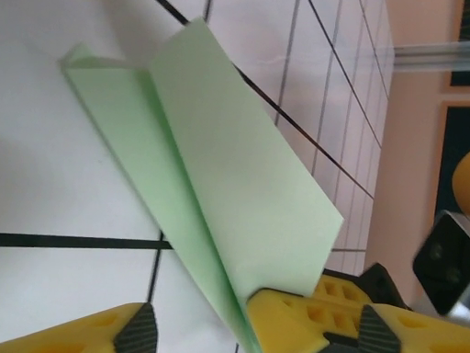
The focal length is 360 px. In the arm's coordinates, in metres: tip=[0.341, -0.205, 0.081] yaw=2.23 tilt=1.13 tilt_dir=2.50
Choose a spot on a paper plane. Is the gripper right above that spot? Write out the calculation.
Paper plane: at (227, 195)
Spot straight below the gripper: (70, 267)
Offset right in the picture ≈ 0.046 m
Offset up in the picture ≈ 0.019 m
Picture right, in the arm's axes = (cos(yaw), sin(yaw)) = (cos(2.23), sin(2.23)) = (-0.612, 0.790)
Picture up, in the arm's axes = (-sin(yaw), cos(yaw)) = (-0.790, -0.612)
Move = offset right × picture right + offset up × picture up = 0.046 × (-0.612, 0.790) + 0.019 × (-0.790, -0.612) = (-0.043, 0.025) m
New position = tip + move = (0.341, -0.205) + (-0.043, 0.025) = (0.298, -0.180) m
Distance to move = √((-0.043)² + 0.025²) = 0.050 m
Lined up (within 0.02 m)? 0.050 ≥ 0.02, so no
